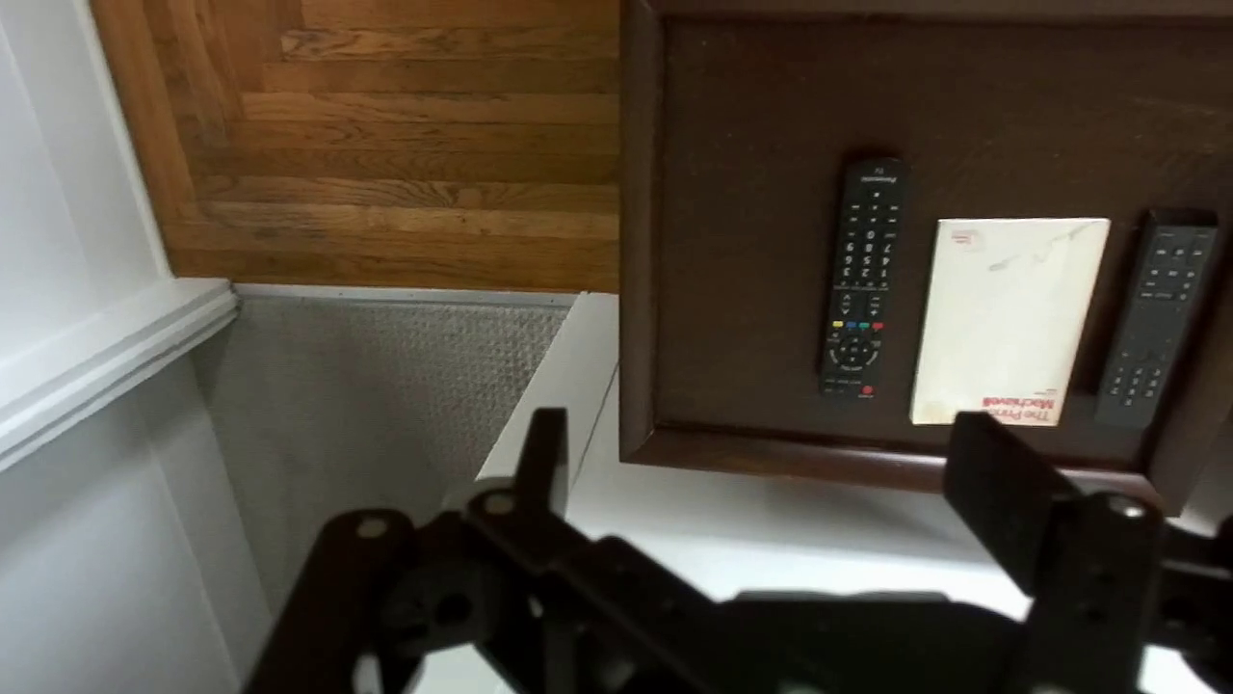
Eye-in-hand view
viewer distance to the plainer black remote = 55 centimetres
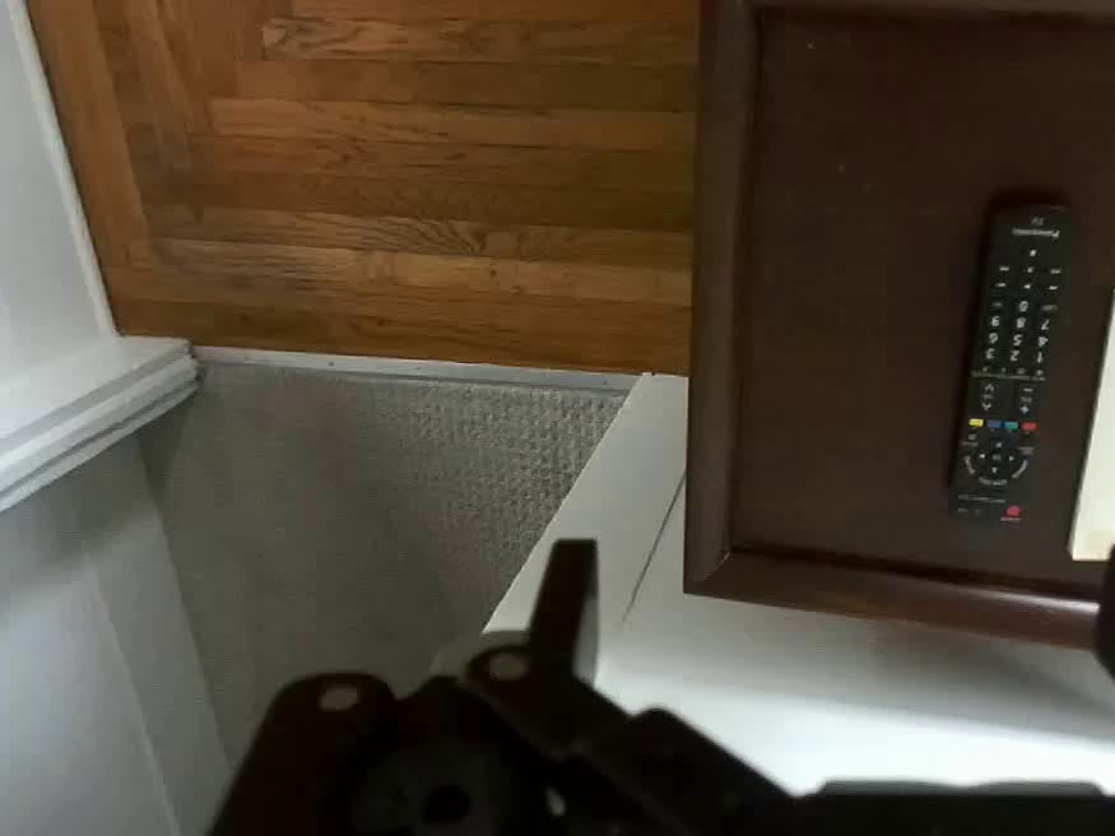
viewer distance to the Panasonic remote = 57 centimetres
